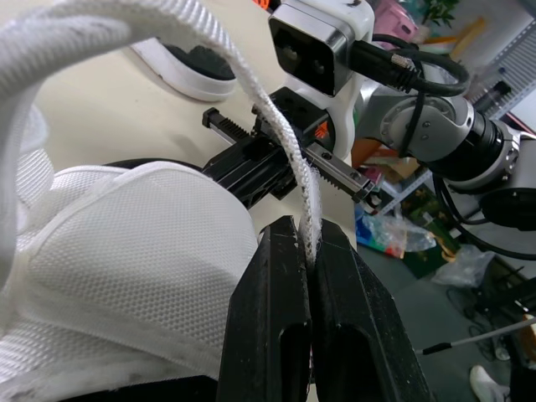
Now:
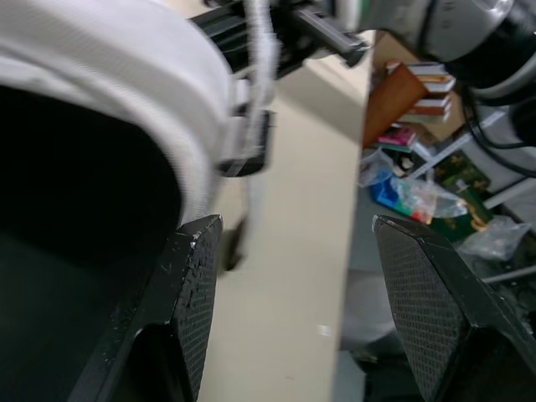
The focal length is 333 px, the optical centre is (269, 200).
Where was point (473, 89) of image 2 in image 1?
[447, 180]
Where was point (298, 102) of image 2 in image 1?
[293, 201]
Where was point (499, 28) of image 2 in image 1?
[466, 138]
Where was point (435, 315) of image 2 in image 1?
on the gripper
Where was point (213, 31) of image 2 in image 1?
[230, 181]
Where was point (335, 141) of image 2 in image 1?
hidden
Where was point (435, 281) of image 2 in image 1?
on the gripper
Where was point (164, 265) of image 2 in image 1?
on the gripper
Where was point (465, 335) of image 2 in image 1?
on the gripper
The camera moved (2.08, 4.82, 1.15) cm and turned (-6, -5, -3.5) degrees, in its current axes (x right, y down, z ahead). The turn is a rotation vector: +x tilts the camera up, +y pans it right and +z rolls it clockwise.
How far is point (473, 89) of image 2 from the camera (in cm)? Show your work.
In image 1: (447, 180)
Lens distortion: small
Without the rotation = (447, 180) rotated by (6, 5, 3.5) degrees = (491, 155)
Disparity in y = 155 - 89 = 66 px
Pixels from centre = 155 - 200 = -45 px
Depth = (focal length * move down - pixels from centre * move ahead) / disparity = (333 * 4.82 - (-45) * 1.15) / 66 = (1605.06 - (-51.75)) / 66 = 1656.81 / 66 = 25.1 cm
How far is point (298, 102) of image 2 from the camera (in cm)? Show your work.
In image 1: (293, 201)
Lens distortion: small
Without the rotation = (293, 201) rotated by (6, 5, 3.5) degrees = (324, 168)
Disparity in y = 168 - 102 = 66 px
Pixels from centre = 168 - 200 = -32 px
Depth = (focal length * move down - pixels from centre * move ahead) / disparity = (333 * 4.82 - (-32) * 1.15) / 66 = (1605.06 - (-36.8)) / 66 = 1641.86 / 66 = 24.9 cm
